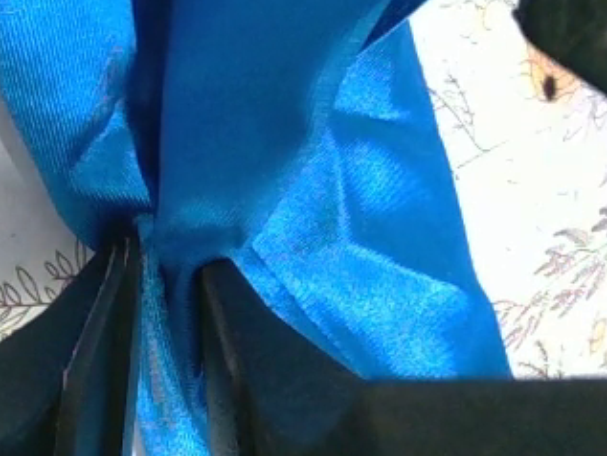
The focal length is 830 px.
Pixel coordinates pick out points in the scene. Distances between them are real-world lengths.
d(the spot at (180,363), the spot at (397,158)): 6cm
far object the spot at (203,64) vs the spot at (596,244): the spot at (596,244)
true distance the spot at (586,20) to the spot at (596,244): 24cm
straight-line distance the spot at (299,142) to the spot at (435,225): 6cm
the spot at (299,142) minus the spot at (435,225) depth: -5cm
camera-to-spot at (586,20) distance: 7cm
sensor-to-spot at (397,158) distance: 17cm
